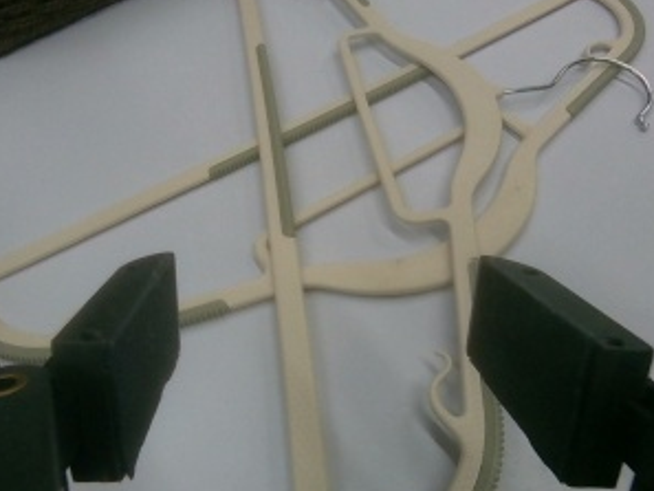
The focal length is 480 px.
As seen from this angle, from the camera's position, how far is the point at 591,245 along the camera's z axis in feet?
0.720

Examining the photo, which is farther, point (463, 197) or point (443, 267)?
point (463, 197)

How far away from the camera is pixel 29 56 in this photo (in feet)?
1.055

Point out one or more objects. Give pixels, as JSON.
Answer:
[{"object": "crossed hangers", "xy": [278, 161]}]

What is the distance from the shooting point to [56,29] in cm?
33.4

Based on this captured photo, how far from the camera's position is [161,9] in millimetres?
346

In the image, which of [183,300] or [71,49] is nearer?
[183,300]

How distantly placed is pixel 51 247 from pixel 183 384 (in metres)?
0.103

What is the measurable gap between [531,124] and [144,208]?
20.7cm

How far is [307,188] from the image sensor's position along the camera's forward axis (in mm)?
242

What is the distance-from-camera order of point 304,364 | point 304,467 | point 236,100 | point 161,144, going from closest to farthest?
point 304,467
point 304,364
point 161,144
point 236,100

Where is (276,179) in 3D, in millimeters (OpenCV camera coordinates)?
(-26, -33, 241)

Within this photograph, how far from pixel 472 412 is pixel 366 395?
3.7cm

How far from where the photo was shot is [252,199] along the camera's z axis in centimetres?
23.9

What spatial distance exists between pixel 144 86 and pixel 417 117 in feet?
0.557

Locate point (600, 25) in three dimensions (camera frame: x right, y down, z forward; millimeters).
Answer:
(166, -135, 311)

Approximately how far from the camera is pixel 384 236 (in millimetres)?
224

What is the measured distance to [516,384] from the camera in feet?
0.293
